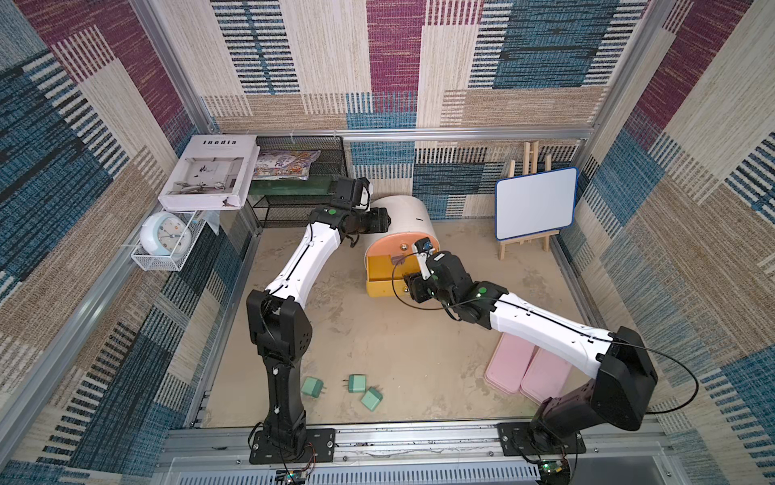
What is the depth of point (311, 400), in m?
0.821
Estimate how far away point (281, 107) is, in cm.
89.8
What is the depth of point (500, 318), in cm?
54.7
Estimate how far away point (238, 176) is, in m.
0.758
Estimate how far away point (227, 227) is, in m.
1.077
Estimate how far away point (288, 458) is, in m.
0.692
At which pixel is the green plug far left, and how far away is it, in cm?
(313, 387), 82.0 cm
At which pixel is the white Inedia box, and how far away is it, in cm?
(211, 171), 76.4 cm
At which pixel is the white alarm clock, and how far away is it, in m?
(162, 233), 0.657 m
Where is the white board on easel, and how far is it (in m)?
(532, 205), 1.017 m
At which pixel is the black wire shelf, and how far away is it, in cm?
(275, 203), 117.9 cm
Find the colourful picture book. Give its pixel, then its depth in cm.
(287, 165), 85.6 cm
